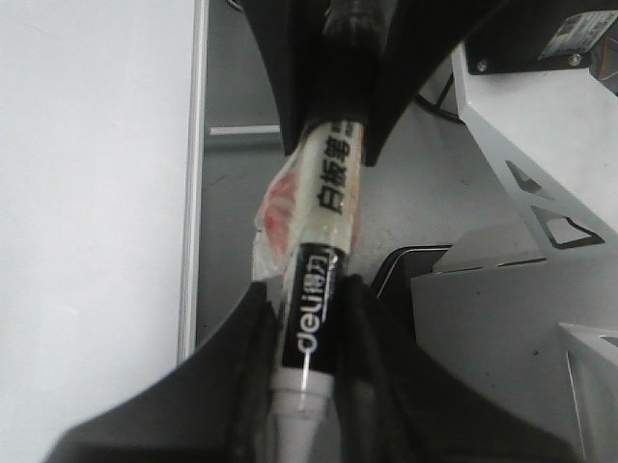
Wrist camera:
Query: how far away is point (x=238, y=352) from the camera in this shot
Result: 85 millimetres
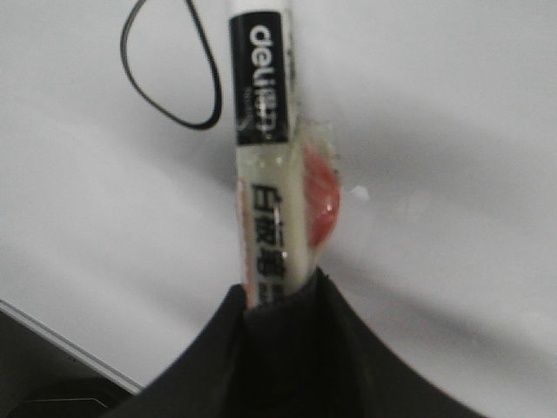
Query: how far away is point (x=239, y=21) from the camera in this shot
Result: 99 millimetres
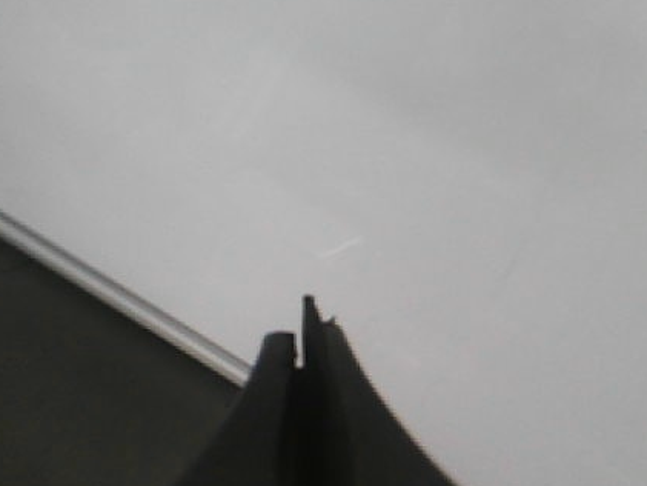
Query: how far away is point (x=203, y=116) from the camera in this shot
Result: 428 millimetres
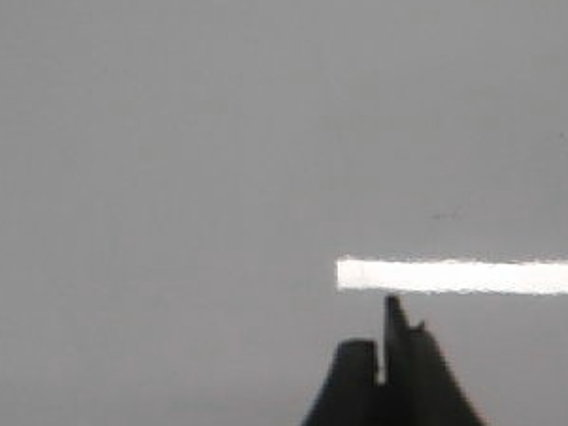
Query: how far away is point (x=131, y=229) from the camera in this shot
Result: 358 millimetres
